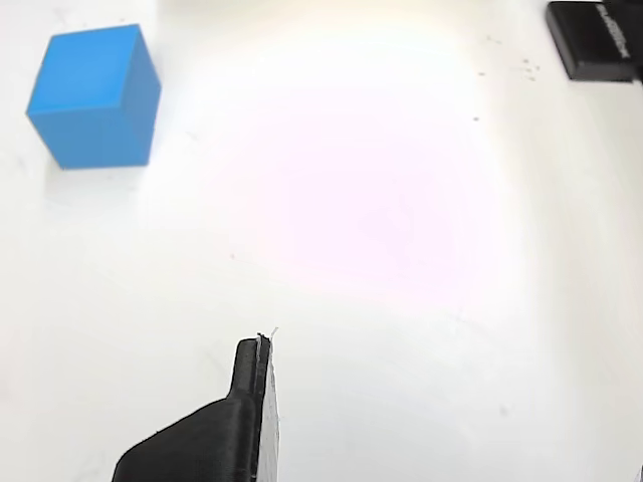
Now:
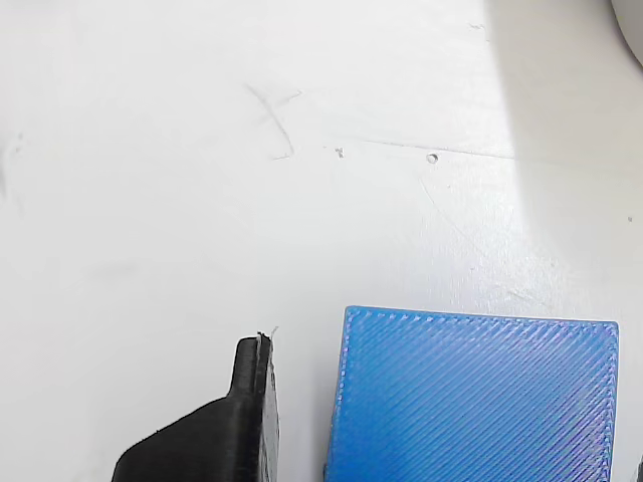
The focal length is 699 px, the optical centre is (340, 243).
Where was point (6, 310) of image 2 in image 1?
out of view
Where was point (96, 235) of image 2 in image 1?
out of view
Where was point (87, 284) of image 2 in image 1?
out of view
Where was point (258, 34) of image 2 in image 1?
out of view
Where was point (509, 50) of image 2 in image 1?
out of view
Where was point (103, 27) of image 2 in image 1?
out of view
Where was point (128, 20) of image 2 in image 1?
out of view
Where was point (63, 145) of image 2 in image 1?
out of view
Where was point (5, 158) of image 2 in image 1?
out of view
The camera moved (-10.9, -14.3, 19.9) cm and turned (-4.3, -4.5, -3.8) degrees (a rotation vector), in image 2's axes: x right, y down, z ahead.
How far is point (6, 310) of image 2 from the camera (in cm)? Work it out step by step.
Match in image 1: out of view, so can't triangulate
Estimated depth ≈ 16.0 cm
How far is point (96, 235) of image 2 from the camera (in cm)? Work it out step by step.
Match in image 1: out of view, so can't triangulate
Estimated depth ≈ 16.6 cm
